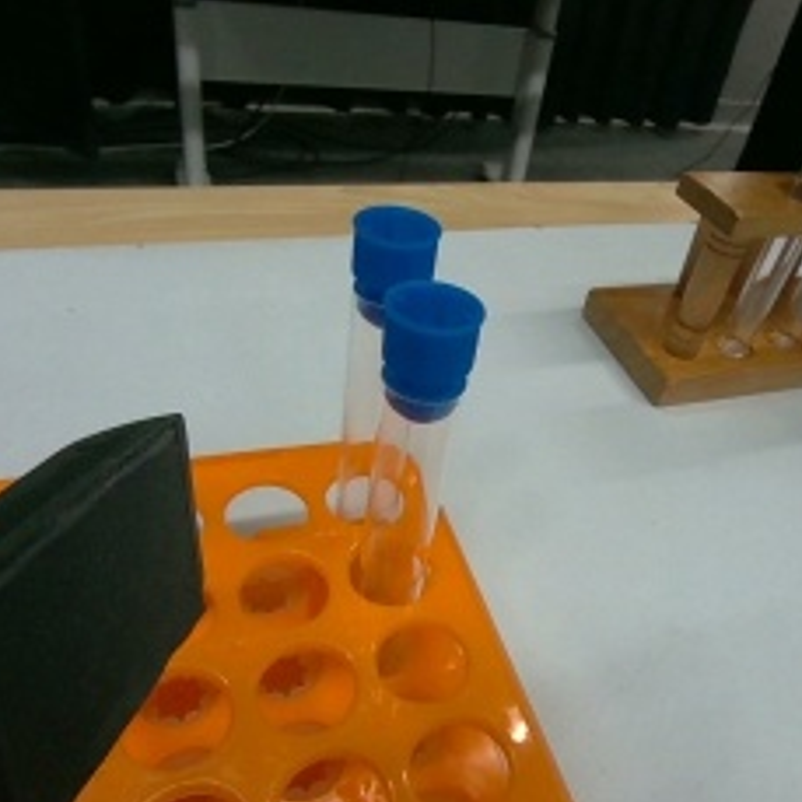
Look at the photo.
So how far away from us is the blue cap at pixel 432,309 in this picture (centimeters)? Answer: Approx. 12.5 cm
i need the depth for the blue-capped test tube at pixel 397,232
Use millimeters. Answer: Approx. 142 mm
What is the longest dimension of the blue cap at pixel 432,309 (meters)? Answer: Approx. 0.022 m
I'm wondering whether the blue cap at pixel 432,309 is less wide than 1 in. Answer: Yes
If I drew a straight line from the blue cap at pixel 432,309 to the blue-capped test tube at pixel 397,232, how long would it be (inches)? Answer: Approx. 1.0 in
